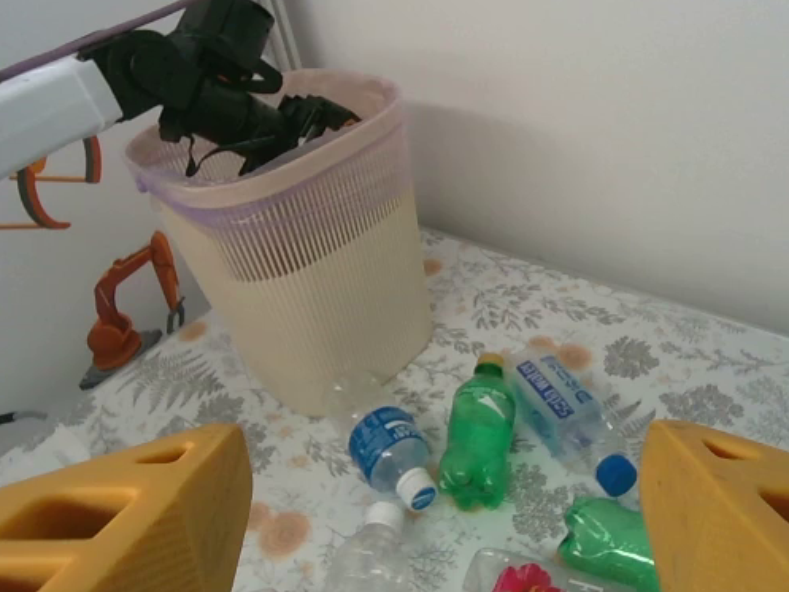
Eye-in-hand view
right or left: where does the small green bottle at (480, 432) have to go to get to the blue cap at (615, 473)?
Right.

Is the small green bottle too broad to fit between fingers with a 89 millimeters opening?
No.

